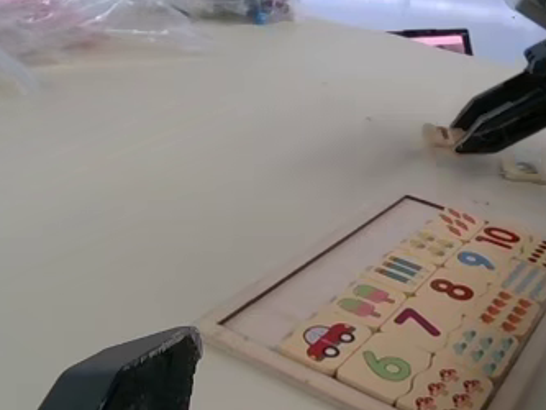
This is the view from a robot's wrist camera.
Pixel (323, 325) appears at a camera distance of 27 cm.
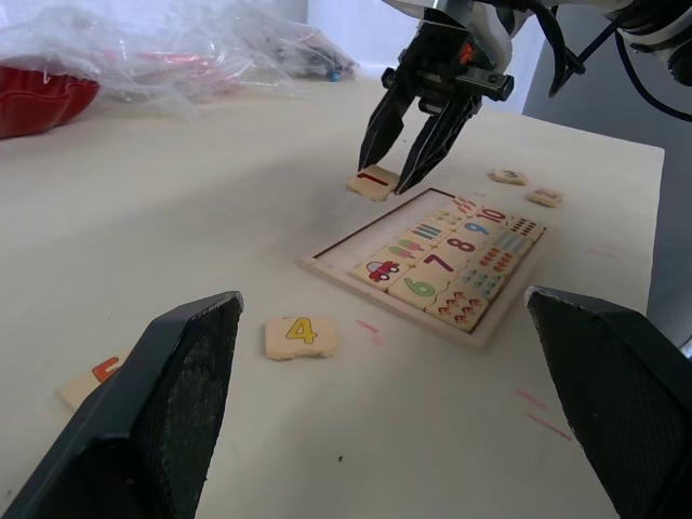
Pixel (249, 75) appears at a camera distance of 65 cm.
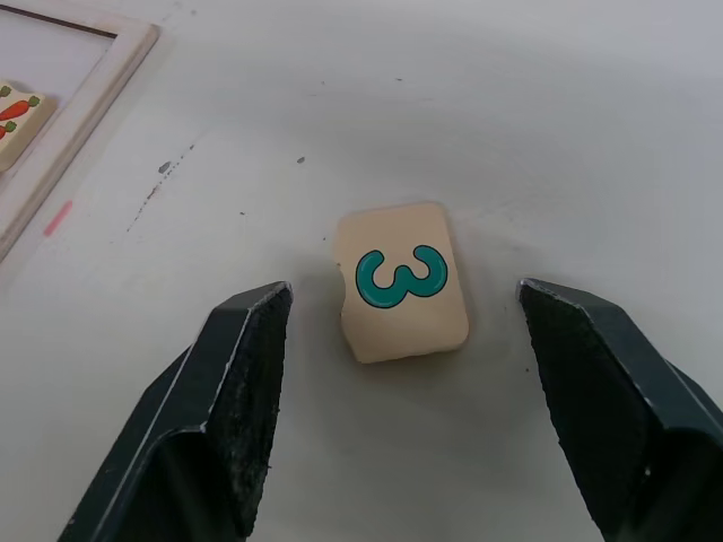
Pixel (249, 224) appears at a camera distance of 12 cm.
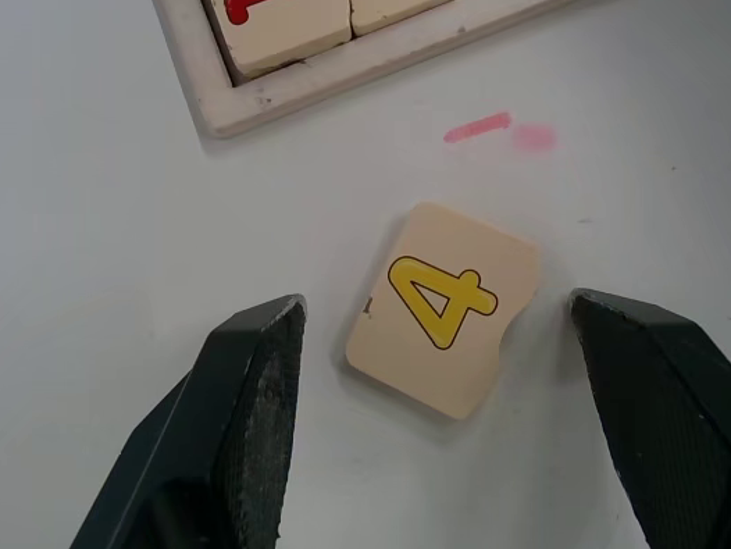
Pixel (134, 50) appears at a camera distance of 12 cm.
